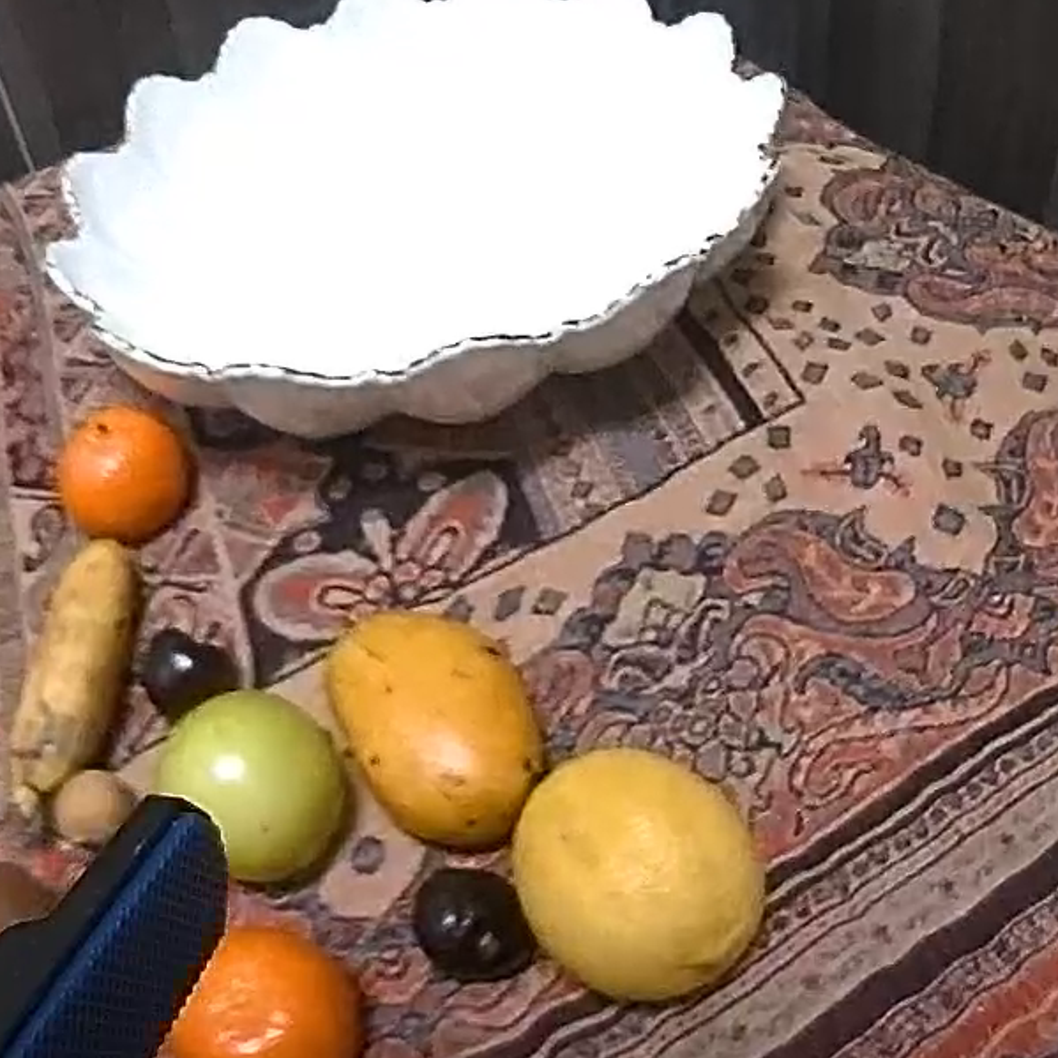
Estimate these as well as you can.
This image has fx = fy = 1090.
Does the green apple sit sideways between the mango and the image's right edge?
Answer: no
If the image were rotated by 180 degrees, would the green apple lie to the left or right of the lemon?
Answer: right
If the mango is towed to the left on screen, is it being pulled toward the lemon?
Answer: no
